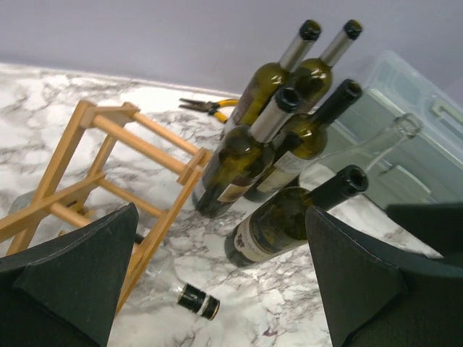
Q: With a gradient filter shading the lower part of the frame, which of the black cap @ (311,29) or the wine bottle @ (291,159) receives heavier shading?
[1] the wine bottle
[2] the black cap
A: 1
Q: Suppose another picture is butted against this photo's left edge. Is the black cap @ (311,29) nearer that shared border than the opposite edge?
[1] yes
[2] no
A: 2
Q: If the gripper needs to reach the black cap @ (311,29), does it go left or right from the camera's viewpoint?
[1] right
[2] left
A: 1
